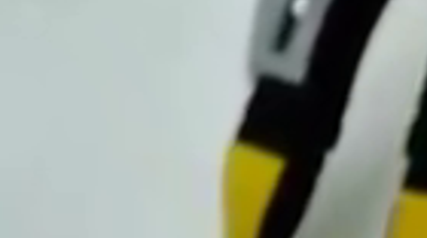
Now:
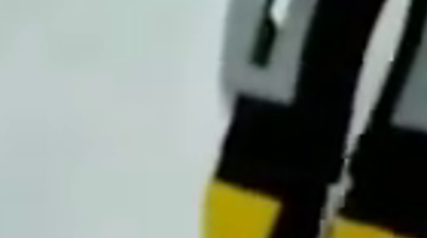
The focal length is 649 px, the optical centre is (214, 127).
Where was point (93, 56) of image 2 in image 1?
[143, 72]
